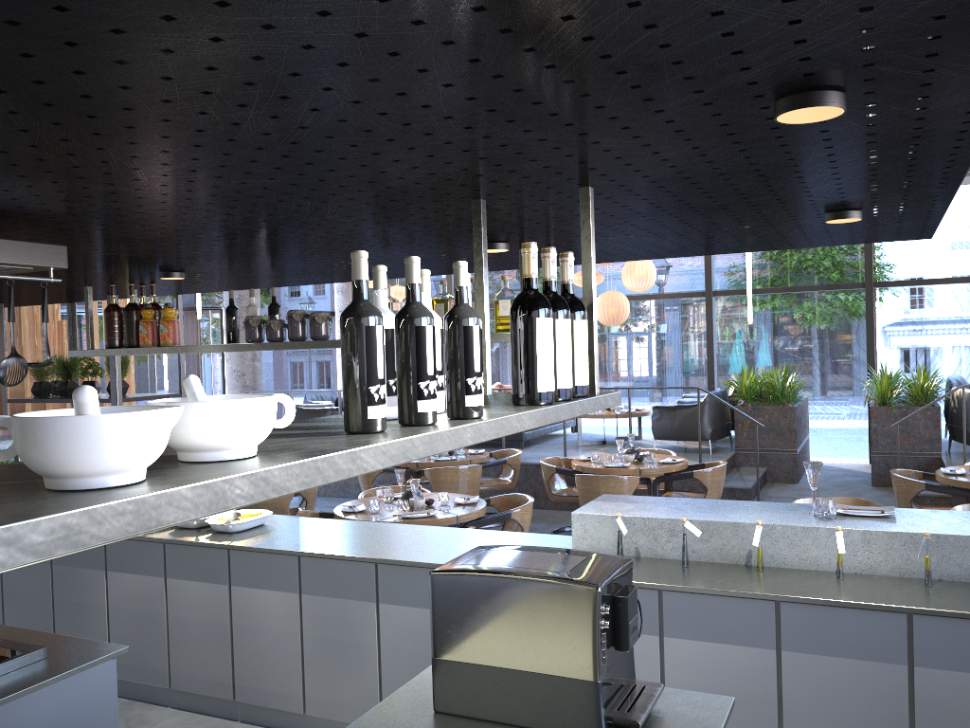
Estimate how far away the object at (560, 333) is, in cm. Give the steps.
Endpoints: (550, 246), (567, 400)
True span ≈ 38.4 cm
Span in pixels = sqrt((567 - 550)^2 + (400 - 246)^2) = 155 px
Focal length ≈ 840 px
Distance = focal length * true span / span in pixels = 840 * 38.4 / 155 = 208.1 cm
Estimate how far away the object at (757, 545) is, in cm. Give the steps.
Endpoints: (758, 520), (757, 570)
True span ≈ 20.9 cm
Span in pixels = sqrt((758 - 757)^2 + (570 - 520)^2) = 50 px
Distance = focal length * true span / span in pixels = 840 * 20.9 / 50 = 351.1 cm
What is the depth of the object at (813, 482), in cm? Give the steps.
Endpoints: (807, 461), (816, 514)
True span ≈ 23.7 cm
Span in pixels = sqrt((816 - 807)^2 + (514 - 461)^2) = 54 px
Distance = focal length * true span / span in pixels = 840 * 23.7 / 54 = 368.7 cm
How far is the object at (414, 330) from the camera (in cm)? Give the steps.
Endpoints: (406, 256), (415, 426)
True span ≈ 30.8 cm
Span in pixels = sqrt((415 - 406)^2 + (426 - 256)^2) = 170 px
Distance = focal length * true span / span in pixels = 840 * 30.8 / 170 = 152.2 cm
